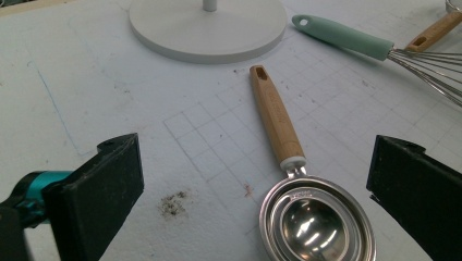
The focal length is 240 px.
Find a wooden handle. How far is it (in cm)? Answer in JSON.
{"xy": [284, 141], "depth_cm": 18.6}
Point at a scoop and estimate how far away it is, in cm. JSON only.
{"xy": [315, 225], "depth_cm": 15.9}
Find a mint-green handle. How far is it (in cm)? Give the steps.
Location: (325, 29)
Edges: (292, 18), (388, 52)
Apparent span = sqrt((388 - 292)^2 + (52 - 18)^2) = 102 px
True span ≈ 12.7 cm
Distance = focal length * true span / apparent span = 240 * 12.7 / 102 = 29.9 cm
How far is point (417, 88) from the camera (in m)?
0.267
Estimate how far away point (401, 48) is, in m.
0.314
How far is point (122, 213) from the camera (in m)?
0.079
